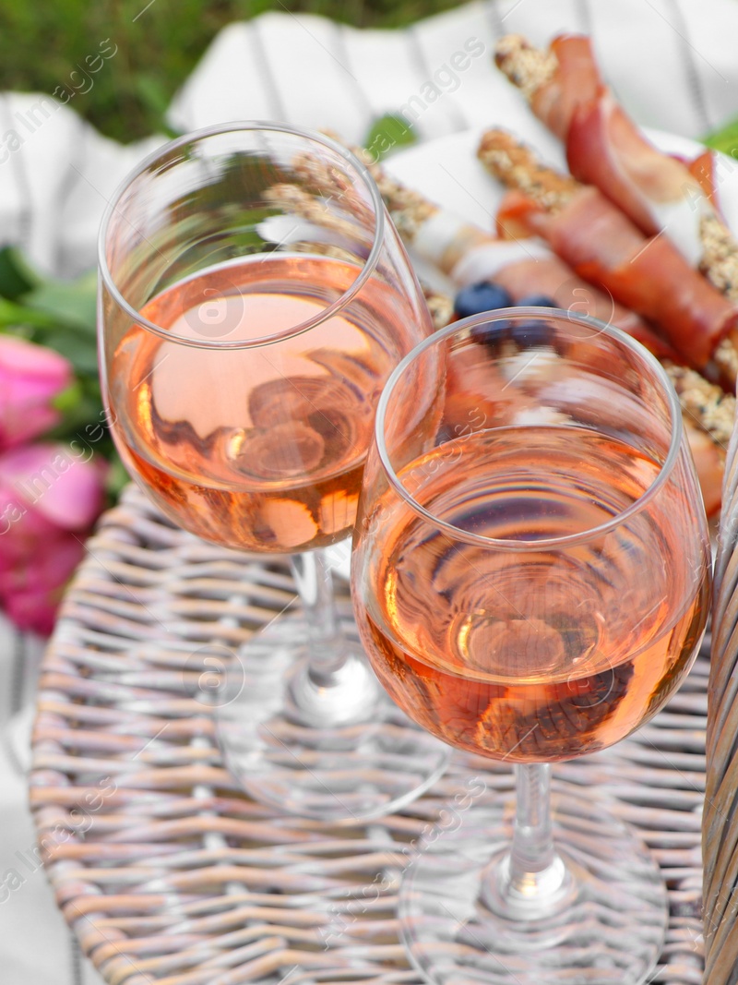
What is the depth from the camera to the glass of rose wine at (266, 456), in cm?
100.3
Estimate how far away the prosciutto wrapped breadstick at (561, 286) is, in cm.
109.3
